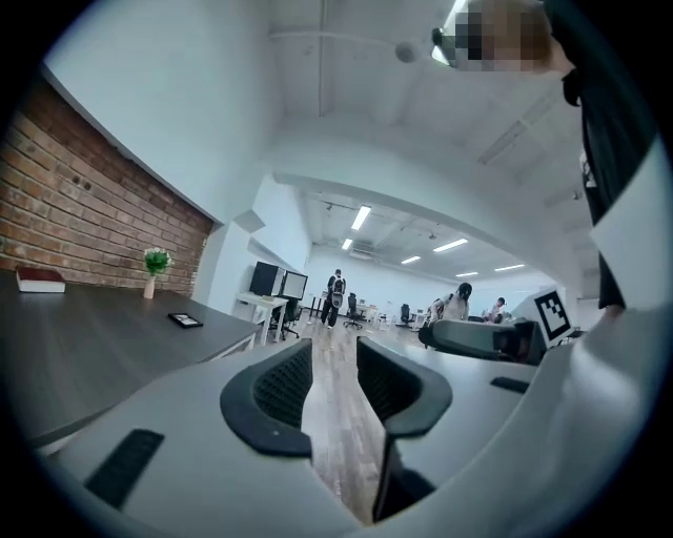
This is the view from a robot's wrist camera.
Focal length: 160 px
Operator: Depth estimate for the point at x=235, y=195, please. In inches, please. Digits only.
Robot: 51.3
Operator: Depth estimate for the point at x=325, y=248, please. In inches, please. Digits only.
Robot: 182.2
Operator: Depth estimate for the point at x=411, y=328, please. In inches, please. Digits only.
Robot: 172.7
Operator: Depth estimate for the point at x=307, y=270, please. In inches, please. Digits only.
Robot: 177.8
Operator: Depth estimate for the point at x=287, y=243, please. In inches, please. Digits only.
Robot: 129.8
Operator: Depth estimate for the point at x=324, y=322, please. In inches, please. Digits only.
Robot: 167.9
